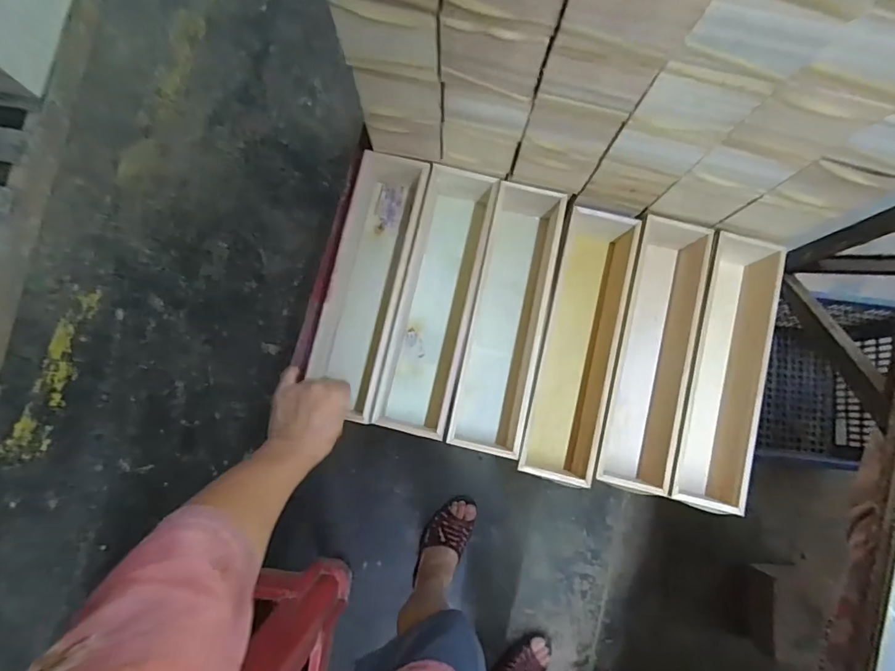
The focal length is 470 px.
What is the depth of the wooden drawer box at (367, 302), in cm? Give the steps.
Opposite edges: (415, 161), (352, 418)
Real span ≈ 39.8 cm
Span in pixels = √((415 - 352)² + (418 - 161)²) = 265 px
Distance from the camera = focal length · real span / span in pixels = 470 · 39.8 / 265 = 70.6 cm
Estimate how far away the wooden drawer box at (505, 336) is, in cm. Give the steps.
Opposite edges: (534, 188), (480, 450)
Real span ≈ 40.9 cm
Span in pixels = √((534 - 480)² + (450 - 188)²) = 268 px
Distance from the camera = focal length · real span / span in pixels = 470 · 40.9 / 268 = 71.7 cm
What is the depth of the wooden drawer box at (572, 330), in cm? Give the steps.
Opposite edges: (606, 212), (552, 479)
Real span ≈ 41.5 cm
Span in pixels = √((606 - 552)² + (479 - 212)²) = 272 px
Distance from the camera = focal length · real span / span in pixels = 470 · 41.5 / 272 = 71.7 cm
